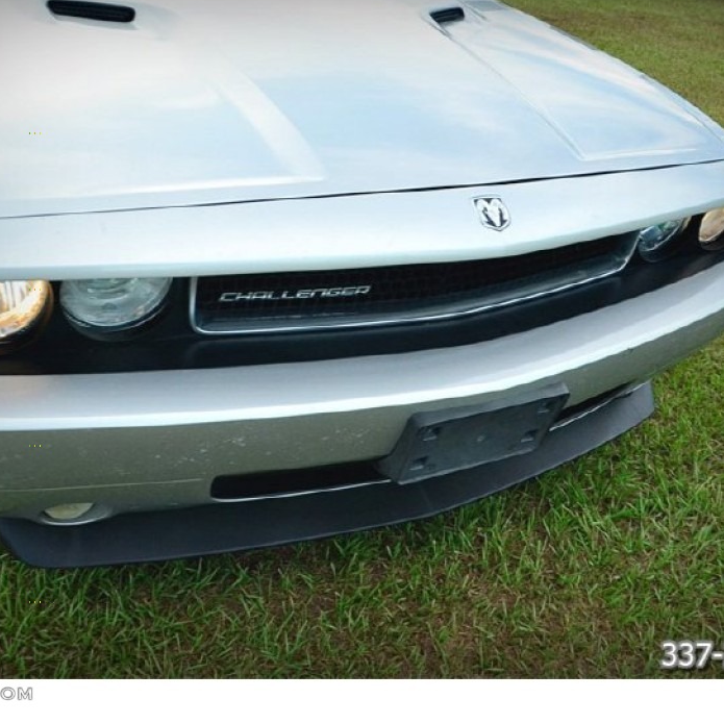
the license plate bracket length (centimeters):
34
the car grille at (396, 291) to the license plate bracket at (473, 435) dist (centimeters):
28
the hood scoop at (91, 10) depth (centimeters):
213
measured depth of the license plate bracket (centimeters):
193
